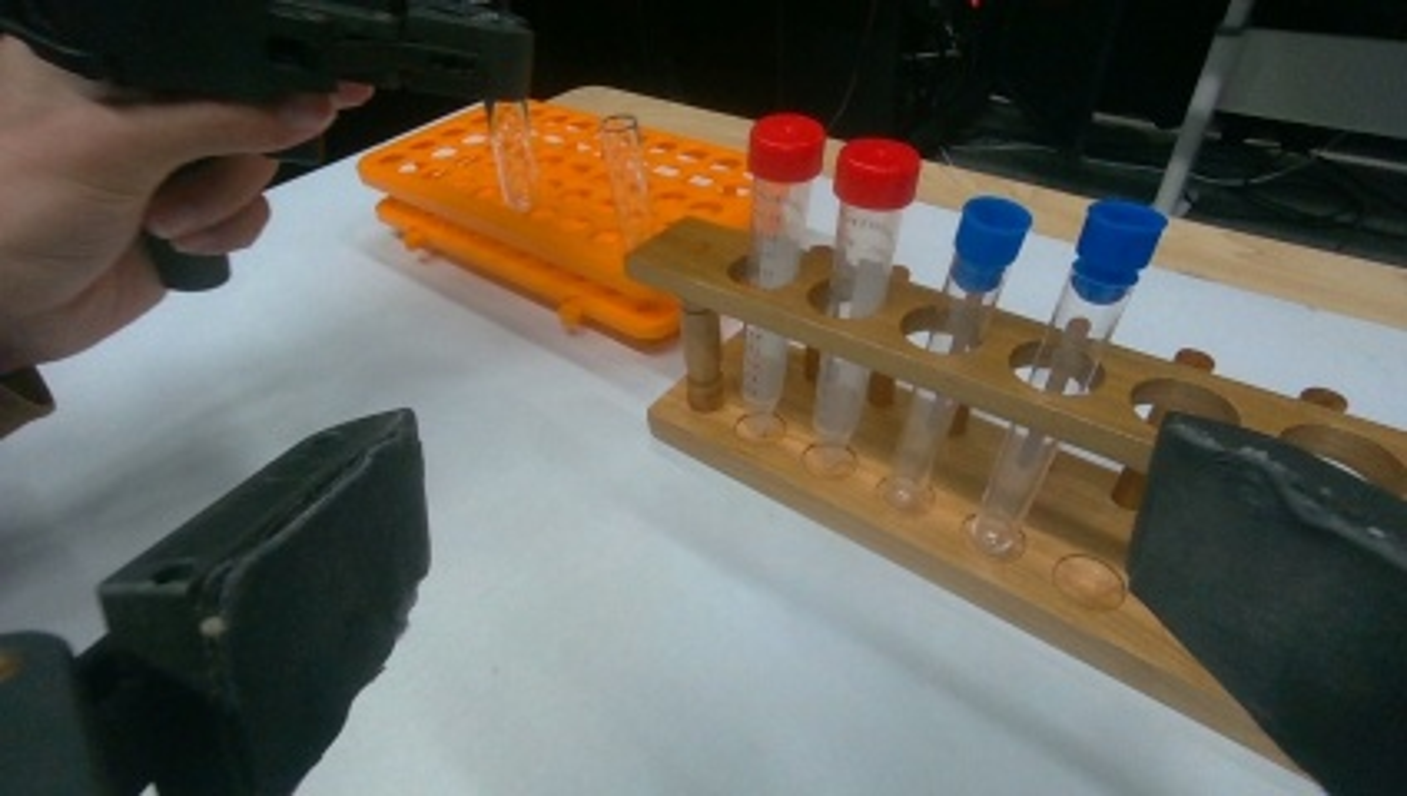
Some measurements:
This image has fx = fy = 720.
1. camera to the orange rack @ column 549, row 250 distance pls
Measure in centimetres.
33.6 centimetres
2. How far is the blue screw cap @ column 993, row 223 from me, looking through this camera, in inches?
6.7 inches
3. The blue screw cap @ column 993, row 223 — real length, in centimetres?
2.2 centimetres
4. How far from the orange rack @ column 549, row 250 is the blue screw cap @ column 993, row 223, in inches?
8.6 inches
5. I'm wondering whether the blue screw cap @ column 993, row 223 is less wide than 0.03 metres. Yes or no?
yes
